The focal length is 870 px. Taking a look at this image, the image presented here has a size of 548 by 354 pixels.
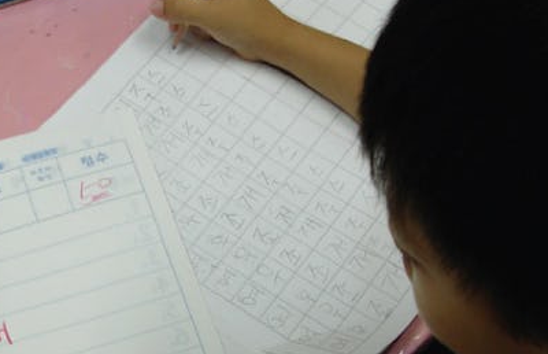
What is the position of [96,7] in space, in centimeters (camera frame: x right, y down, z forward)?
(-16, -15, 78)

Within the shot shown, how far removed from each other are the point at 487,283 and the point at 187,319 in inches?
9.6

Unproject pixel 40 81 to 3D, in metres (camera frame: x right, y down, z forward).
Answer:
(-0.20, -0.08, 0.73)

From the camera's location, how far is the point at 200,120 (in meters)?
0.74

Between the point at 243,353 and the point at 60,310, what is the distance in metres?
0.14

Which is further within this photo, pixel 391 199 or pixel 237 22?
pixel 237 22

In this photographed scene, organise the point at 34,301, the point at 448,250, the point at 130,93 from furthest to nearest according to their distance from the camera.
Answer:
the point at 130,93, the point at 34,301, the point at 448,250

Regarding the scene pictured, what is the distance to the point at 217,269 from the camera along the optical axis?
2.18ft

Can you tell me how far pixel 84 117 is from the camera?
2.34 ft

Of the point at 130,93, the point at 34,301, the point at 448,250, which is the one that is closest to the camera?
the point at 448,250

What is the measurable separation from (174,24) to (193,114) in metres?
0.09

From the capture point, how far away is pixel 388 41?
471mm

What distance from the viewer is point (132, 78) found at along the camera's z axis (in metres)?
0.74

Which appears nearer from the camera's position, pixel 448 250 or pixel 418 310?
pixel 448 250

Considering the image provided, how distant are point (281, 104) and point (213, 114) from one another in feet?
0.20

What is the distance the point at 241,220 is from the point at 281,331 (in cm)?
10

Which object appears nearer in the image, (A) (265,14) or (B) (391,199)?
(B) (391,199)

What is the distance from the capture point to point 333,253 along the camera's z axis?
0.69m

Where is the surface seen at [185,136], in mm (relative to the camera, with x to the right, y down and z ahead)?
(-73, -33, 722)

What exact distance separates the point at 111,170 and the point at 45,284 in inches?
4.3

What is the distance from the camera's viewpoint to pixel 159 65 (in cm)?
76

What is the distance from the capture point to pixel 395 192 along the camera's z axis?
1.58ft

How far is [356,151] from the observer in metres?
0.74
